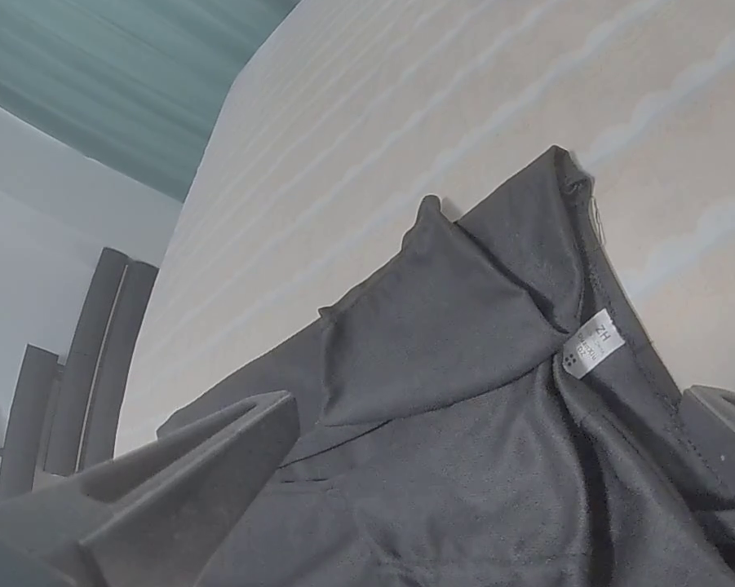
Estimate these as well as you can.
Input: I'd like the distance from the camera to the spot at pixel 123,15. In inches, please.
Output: 62 inches
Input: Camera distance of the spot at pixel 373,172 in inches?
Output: 15 inches
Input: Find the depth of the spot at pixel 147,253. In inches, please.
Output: 98 inches
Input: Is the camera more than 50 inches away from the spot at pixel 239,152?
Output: no
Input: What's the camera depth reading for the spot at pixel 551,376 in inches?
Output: 7 inches
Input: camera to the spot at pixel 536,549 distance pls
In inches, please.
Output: 6 inches
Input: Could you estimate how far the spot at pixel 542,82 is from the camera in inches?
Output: 9 inches
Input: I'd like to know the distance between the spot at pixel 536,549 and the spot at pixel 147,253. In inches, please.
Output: 107 inches
